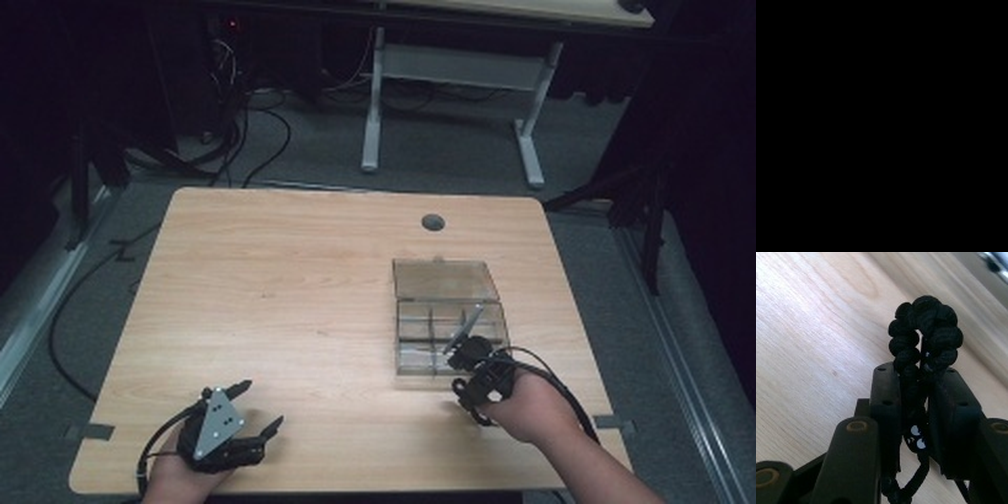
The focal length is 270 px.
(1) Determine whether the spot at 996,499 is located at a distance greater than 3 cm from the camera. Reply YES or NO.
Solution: YES
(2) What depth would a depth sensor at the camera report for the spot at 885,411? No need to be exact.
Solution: 8 cm
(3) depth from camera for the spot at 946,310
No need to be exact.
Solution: 8 cm
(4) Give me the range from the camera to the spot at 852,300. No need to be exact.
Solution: 12 cm
